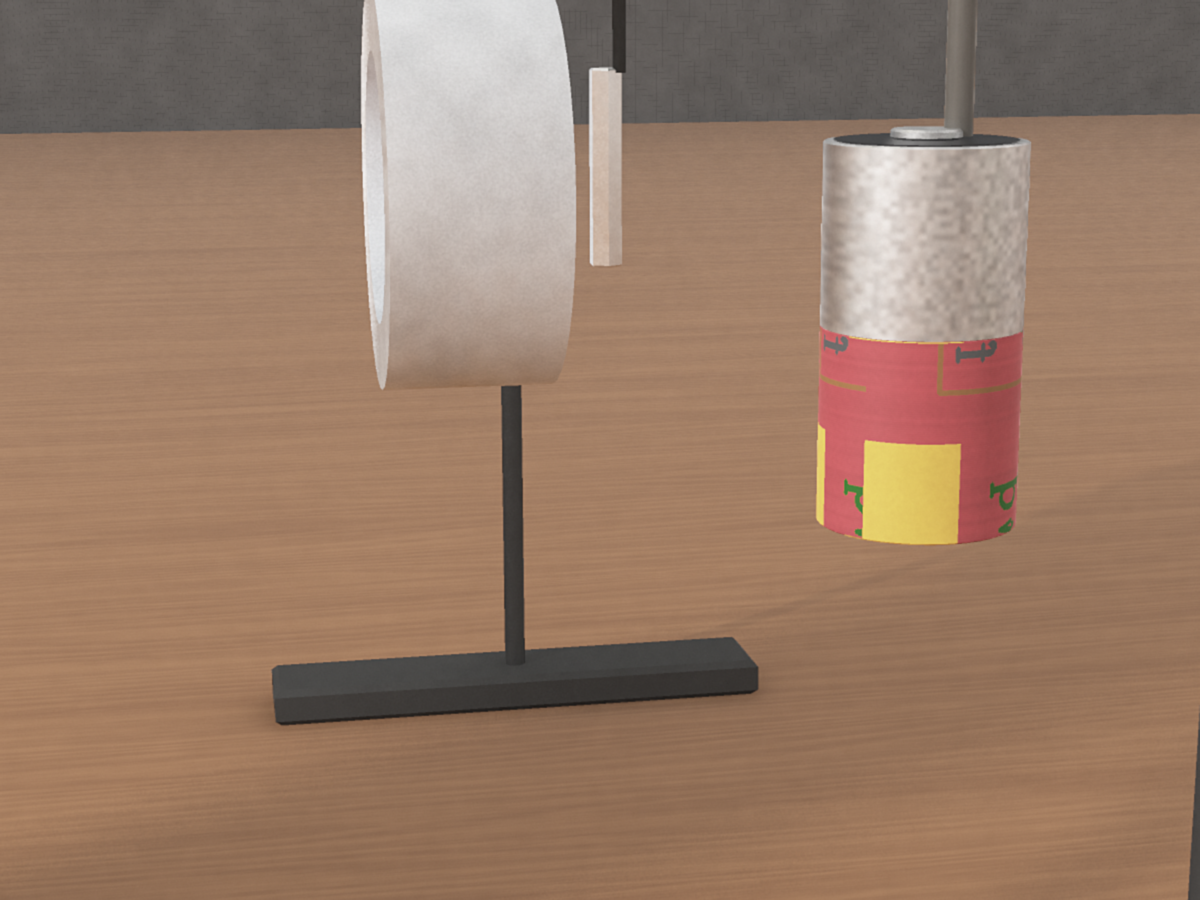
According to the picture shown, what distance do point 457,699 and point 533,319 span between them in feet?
0.57

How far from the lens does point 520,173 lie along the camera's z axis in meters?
0.53

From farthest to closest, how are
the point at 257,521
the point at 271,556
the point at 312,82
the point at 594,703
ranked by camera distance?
the point at 312,82 > the point at 257,521 > the point at 271,556 > the point at 594,703

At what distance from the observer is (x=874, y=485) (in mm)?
259

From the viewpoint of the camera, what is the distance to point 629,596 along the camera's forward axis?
80.5cm

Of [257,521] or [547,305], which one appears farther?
[257,521]

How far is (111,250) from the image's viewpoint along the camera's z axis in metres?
1.91

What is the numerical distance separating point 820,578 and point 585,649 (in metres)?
0.16

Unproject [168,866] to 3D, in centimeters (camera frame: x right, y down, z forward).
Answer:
(-11.7, 11.3, 55.7)

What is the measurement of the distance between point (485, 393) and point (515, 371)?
0.65 meters

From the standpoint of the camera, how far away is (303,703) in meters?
0.66

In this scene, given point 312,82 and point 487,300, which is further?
point 312,82

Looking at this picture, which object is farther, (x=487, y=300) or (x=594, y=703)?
(x=594, y=703)

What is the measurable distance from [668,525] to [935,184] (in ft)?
2.19

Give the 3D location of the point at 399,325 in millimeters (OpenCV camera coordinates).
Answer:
(-52, -33, 539)

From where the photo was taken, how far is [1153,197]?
2360 mm

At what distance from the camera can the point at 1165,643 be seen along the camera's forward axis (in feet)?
2.44

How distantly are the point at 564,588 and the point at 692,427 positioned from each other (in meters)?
0.32

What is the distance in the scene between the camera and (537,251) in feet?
1.75

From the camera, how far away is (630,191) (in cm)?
245.8

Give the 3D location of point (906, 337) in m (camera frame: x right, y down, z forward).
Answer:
(0.038, -0.014, 0.254)

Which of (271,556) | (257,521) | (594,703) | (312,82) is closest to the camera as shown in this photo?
(594,703)

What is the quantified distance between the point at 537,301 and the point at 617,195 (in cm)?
6.9
